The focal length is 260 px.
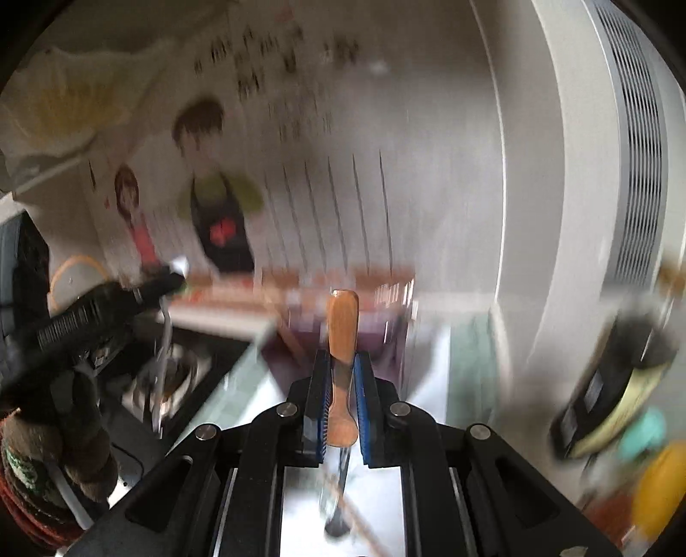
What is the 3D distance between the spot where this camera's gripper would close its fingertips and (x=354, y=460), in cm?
23.7

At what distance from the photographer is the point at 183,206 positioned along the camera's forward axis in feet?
1.704

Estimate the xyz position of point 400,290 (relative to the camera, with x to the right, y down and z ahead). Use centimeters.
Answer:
(10.3, -0.1, 46.5)

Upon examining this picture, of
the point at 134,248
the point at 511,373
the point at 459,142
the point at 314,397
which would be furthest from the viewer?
the point at 134,248

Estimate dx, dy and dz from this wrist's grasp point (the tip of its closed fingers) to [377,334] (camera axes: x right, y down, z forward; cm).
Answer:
(4.5, 2.2, 22.2)

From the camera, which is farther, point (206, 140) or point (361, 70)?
point (206, 140)

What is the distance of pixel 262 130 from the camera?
0.373 meters

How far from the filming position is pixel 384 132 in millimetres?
328

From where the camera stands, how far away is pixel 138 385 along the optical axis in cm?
39.5

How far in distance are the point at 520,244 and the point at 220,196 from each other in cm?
52.9

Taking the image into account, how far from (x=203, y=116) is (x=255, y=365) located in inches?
19.60

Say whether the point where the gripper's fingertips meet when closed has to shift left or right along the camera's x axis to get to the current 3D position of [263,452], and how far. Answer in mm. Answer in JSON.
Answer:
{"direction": "left", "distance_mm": 22}

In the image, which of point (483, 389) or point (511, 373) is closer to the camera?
point (511, 373)

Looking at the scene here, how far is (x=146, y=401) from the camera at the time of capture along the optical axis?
35.8 centimetres

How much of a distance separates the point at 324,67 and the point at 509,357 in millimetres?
496

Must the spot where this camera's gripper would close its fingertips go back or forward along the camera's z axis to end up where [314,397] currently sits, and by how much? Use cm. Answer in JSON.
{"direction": "back", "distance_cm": 4.4}

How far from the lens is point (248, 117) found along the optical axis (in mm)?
364

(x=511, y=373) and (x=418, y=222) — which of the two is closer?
(x=511, y=373)

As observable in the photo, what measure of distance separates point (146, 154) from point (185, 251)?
288 mm

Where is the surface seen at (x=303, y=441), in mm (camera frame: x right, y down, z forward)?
(-12, 45, 69)

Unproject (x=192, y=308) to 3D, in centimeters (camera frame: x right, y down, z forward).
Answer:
(-44.4, 5.2, 69.3)

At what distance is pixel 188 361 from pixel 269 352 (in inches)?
11.38

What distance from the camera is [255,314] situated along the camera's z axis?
1.999 feet

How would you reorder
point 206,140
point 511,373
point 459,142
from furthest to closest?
point 206,140
point 459,142
point 511,373

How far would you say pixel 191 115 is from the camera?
1.253ft

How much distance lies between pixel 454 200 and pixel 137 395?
706mm

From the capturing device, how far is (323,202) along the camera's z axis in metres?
0.421
